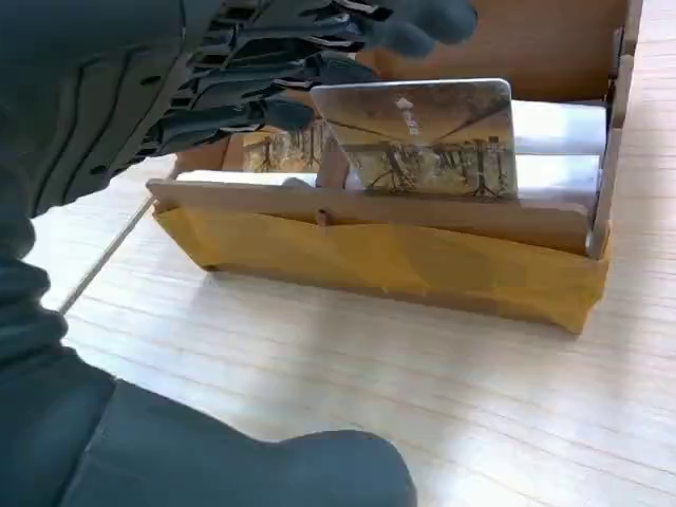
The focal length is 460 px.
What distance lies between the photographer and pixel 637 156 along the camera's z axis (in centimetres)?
22.6

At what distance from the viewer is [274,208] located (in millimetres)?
200

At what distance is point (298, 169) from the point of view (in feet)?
0.787

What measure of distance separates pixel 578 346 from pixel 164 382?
18.6 cm

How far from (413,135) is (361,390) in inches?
4.26

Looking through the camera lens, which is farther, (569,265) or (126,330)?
(126,330)

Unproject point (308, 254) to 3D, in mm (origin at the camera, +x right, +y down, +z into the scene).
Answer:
(-13, 0, 216)

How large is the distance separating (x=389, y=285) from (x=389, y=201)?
0.053 m

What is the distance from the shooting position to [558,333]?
0.588 feet

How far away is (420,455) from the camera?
0.165m

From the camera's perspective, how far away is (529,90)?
0.656 ft

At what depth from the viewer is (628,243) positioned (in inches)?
7.68

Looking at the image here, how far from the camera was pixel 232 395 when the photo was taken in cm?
20.7

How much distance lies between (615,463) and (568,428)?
0.66 inches

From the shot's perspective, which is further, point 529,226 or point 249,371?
point 249,371

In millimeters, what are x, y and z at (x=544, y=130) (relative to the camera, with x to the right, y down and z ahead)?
(78, -46, 169)
